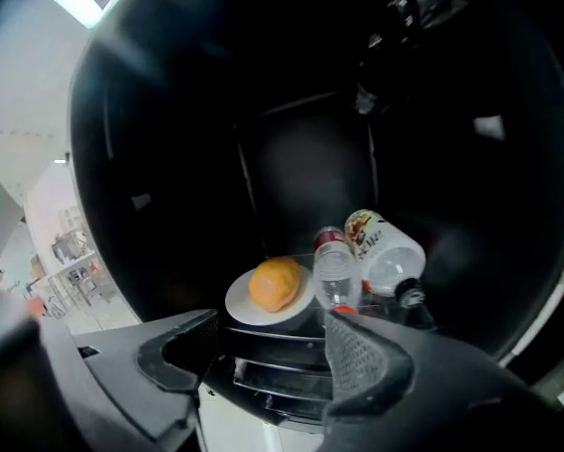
- which nearer the fridge at pixel (x=307, y=168) vs the round orange food at pixel (x=273, y=282): the round orange food
- closer one (the labelled bottle at pixel (x=385, y=249), point (x=308, y=125)): the labelled bottle at pixel (x=385, y=249)
- depth at point (x=334, y=126): 27.6cm
